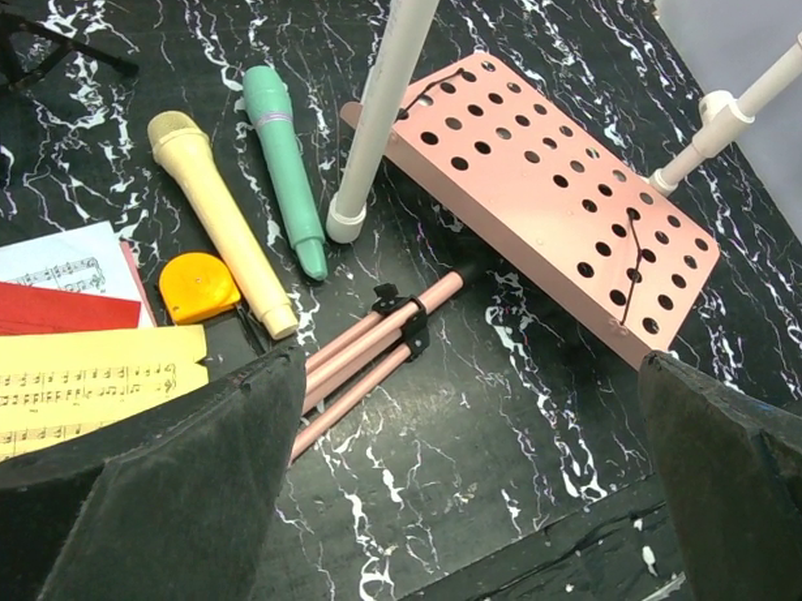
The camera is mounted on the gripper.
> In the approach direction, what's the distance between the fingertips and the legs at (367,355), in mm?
Approx. 191 millimeters.
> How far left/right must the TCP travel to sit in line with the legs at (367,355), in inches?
Around 3.7 inches left.
